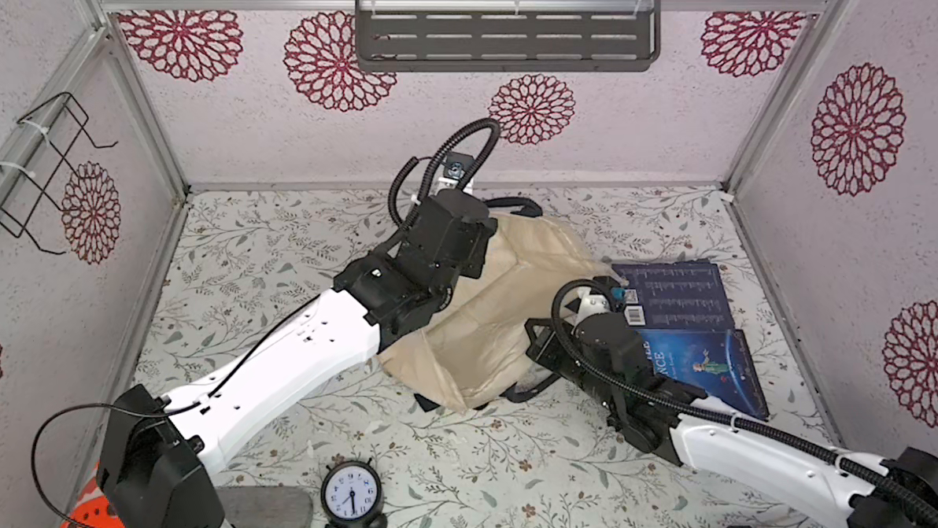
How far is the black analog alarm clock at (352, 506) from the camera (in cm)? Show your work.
Edge pixels: (324, 509), (380, 504)
Actual span ≈ 7.7 cm
Span in the image = √((380 − 324)² + (509 − 504)²) = 56 px
Focal length ≈ 590 px
Distance = focal length × actual span ÷ span in the image = 590 × 7.7 ÷ 56 = 81.1 cm
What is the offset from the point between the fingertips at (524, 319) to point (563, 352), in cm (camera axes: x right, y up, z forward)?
1.4, -1.2, -19.4
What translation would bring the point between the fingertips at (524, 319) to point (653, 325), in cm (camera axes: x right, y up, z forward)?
22.5, -2.3, 9.7
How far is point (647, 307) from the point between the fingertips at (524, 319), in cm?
24.7
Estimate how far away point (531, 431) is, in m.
0.903
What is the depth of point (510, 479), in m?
0.859
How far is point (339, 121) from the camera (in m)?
1.152
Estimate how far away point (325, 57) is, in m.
1.050
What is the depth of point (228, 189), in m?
1.240
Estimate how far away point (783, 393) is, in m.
0.940
